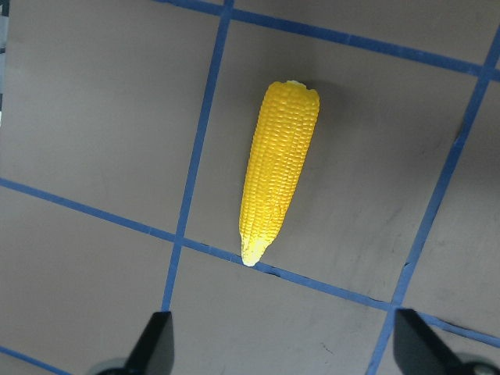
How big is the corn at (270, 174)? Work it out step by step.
True span ≈ 18.0 cm
Endpoints: (245, 264), (297, 82)
Span in the image = sqrt((297 - 245)^2 + (264 - 82)^2) = 189 px
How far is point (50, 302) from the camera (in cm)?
45.6
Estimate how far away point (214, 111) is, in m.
0.363
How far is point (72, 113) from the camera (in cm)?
39.4
